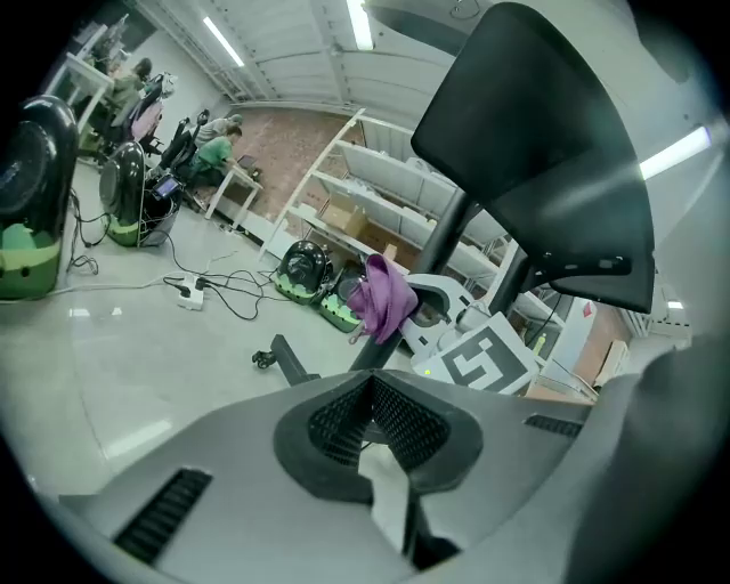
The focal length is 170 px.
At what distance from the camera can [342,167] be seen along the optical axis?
2.125 m

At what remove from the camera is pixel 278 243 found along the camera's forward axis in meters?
2.181

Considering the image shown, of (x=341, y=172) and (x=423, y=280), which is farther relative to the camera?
(x=341, y=172)

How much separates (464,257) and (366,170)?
1.423 meters

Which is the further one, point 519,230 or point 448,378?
point 519,230

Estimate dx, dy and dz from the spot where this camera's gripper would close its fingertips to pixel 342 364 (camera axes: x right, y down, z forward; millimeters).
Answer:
(-126, 304, 649)

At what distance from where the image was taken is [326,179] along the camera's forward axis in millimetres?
1443

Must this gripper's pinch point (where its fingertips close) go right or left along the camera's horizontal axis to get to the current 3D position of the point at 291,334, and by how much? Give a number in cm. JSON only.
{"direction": "left", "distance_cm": 36.1}

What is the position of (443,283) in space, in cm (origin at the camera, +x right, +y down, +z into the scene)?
(9.5, -0.5, 20.9)

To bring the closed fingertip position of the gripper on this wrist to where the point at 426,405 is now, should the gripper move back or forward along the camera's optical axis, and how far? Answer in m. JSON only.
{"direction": "back", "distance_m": 0.045}

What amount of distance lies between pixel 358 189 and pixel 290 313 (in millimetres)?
1165

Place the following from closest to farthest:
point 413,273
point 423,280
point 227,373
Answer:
point 423,280
point 413,273
point 227,373

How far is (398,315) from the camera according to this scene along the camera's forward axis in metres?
0.201

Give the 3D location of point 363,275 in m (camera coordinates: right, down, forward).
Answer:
(-0.035, -0.088, 1.226)

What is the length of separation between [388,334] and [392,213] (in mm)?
1446

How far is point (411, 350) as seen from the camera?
1.605m

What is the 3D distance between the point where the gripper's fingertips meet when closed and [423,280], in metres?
0.148

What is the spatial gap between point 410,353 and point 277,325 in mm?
1218

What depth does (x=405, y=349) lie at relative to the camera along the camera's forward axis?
5.070ft

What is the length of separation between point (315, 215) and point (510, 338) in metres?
1.689

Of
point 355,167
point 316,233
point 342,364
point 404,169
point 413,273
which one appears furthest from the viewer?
point 316,233

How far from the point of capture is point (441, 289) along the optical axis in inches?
8.08

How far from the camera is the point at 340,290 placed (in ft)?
3.744

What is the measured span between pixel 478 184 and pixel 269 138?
384.0cm

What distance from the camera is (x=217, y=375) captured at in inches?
12.82

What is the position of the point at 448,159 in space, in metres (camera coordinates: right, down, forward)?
(0.123, -0.196, 0.213)

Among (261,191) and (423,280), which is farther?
(261,191)
